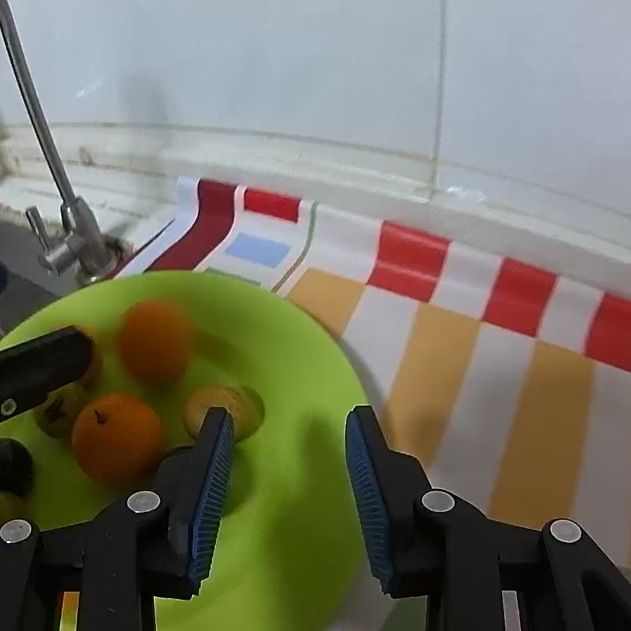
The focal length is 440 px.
Suppose a haze effect is added that grows stronger toward the top of the picture; which of the dark fruit @ (13, 466) or the orange @ (154, 341) looks hazier? -> The orange.
Compared with the left side of the image, does the right side show less or more of the orange @ (154, 341)? -> Less.
If this photo were mirrored top-to-bottom, would the dark fruit @ (13, 466) appear on the left or right of the orange @ (154, 341)? -> Left.
Suppose you trimmed away the right half of the picture. Would most of the dark fruit @ (13, 466) remain? -> Yes.
Sorting the dark fruit @ (13, 466) and the orange @ (154, 341) by pixel row counted from the top, largest first, which ends up first in the list: the dark fruit @ (13, 466) or the orange @ (154, 341)? -> The dark fruit.
